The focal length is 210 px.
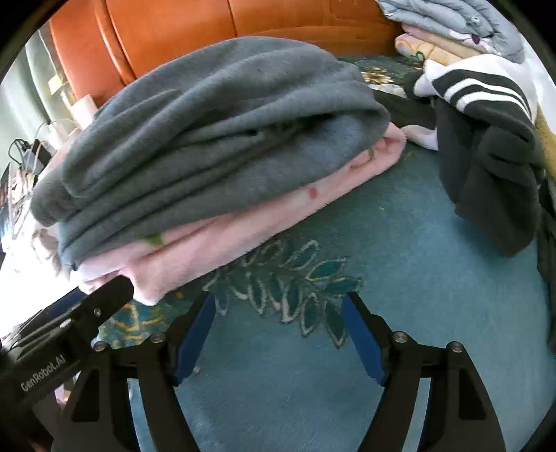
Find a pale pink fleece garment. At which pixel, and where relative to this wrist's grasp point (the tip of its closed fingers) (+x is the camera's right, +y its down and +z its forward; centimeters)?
(243, 229), offset (-2.2, -4.3, 0.4)

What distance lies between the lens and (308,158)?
12.0 cm

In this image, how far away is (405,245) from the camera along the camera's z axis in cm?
13.5

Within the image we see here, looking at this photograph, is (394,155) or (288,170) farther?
(394,155)

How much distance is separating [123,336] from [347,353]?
162 millimetres

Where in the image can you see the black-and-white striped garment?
(487, 115)

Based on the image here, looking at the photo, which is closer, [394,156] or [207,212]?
[207,212]

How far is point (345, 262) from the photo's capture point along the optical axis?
0.137 meters

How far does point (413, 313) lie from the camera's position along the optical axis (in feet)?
0.358

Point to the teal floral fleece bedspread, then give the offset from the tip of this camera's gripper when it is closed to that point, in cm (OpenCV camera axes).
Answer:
(400, 278), offset (8.0, -1.1, -0.6)

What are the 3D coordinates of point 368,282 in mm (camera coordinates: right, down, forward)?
(58, 27, 126)

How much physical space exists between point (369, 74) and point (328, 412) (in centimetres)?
54.9

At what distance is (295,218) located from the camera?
0.154 meters

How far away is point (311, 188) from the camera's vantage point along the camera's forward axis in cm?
14.5

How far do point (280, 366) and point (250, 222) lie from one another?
0.089 m

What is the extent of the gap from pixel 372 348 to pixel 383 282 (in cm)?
6.3

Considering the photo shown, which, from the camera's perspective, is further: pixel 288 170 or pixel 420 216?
pixel 420 216

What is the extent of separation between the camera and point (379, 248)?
0.138 meters

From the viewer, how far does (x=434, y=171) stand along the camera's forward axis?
0.557ft

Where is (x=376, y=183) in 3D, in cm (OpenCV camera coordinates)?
(8.9, -5.1, 17.2)
